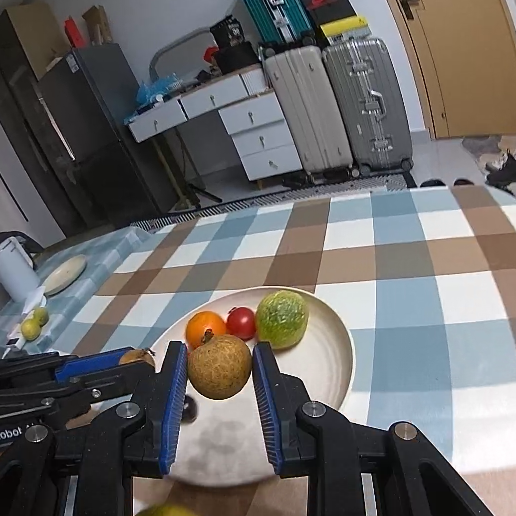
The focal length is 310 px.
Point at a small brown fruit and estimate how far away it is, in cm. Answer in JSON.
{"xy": [219, 368], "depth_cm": 11.4}
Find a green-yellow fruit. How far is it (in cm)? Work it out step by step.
Location: (283, 311)
Endpoints: (282, 290), (282, 348)
Apparent span = 348 - 290 = 58 px
True span ~ 4.9 cm
Distance = focal length * true span / apparent span = 310 * 4.9 / 58 = 26.2 cm
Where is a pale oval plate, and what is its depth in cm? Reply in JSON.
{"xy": [64, 275], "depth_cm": 91.6}
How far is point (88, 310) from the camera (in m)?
0.491
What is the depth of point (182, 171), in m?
2.237
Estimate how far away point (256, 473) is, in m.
0.167
